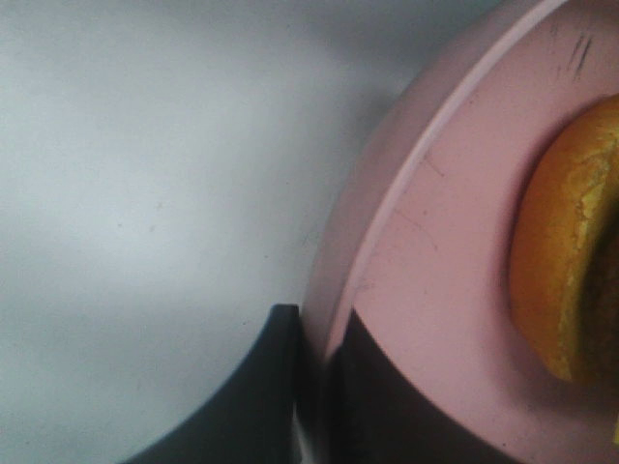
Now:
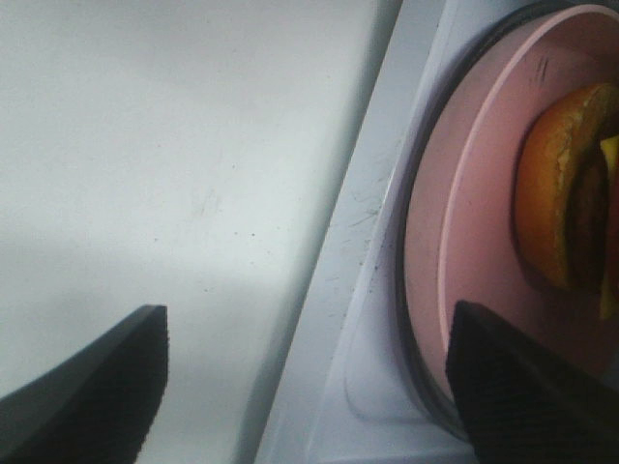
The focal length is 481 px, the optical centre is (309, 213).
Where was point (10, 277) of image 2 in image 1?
[171, 264]
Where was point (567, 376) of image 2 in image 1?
on the gripper
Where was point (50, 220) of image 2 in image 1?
[208, 227]
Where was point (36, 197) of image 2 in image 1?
[203, 208]
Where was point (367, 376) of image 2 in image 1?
hidden
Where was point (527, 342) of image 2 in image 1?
on the gripper
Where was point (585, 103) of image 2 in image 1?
out of view
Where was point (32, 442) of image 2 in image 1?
on the gripper
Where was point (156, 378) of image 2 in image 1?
on the gripper
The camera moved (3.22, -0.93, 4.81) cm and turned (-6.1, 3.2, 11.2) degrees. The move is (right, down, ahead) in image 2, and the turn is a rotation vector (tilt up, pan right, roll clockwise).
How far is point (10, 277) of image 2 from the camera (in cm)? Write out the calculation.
Same point in image 1: (171, 264)
Lens distortion: small
Without the rotation = (171, 264) rotated by (6.1, -3.2, -11.2) degrees = (151, 242)
Parallax in x = 151 - 10 = 141 px
Pixels from centre = 151 - 309 = -158 px
Depth = (focal length * move right - pixels from centre * move ahead) / parallax = (481 * 3.22 - (-158) * 4.81) / 141 = (1548.82 - (-759.98)) / 141 = 2308.8 / 141 = 16.4 cm
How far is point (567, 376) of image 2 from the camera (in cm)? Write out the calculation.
Same point in image 1: it moves with the camera, so can't triangulate
Depth ≈ 8.3 cm
